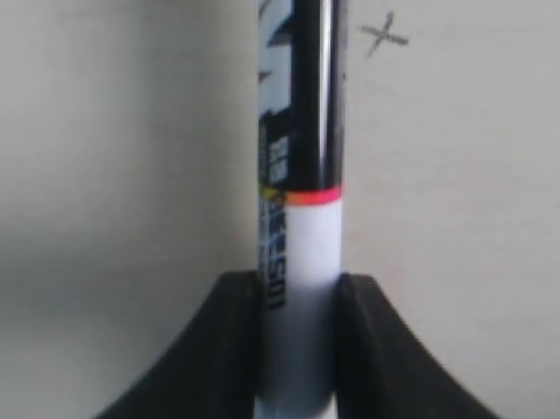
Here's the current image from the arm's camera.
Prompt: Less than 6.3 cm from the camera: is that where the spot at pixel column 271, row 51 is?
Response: Nope.

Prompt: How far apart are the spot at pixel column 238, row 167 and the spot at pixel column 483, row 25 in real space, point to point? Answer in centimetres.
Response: Looks like 5.4 cm.

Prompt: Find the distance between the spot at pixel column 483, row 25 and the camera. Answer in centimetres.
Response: 11.9 cm.

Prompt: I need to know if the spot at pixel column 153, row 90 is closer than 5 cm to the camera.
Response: Nope.

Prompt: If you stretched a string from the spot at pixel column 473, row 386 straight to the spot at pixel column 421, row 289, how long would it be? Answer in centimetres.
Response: I get 2.5 cm.

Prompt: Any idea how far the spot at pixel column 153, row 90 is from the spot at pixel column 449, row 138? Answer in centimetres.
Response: Around 5.8 cm, point to point.

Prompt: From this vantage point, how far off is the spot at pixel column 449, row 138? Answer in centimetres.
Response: That's 12.6 cm.

